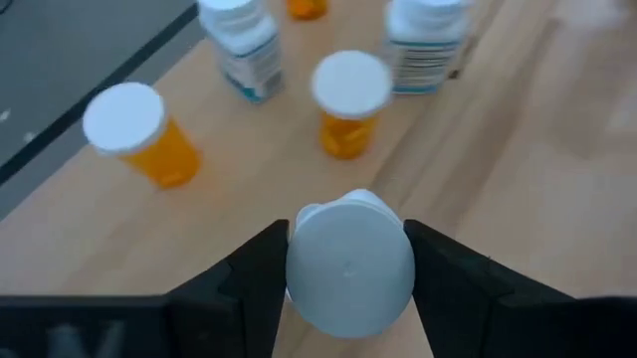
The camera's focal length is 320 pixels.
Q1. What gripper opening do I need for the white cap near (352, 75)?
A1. For the white cap near (352, 75), the width is 4.4 centimeters.

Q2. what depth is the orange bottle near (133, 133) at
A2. From the viewpoint of this photo, the orange bottle near (133, 133) is 17.1 centimeters away.

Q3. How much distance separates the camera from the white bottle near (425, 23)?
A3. The scene depth at the white bottle near (425, 23) is 19.6 centimeters.

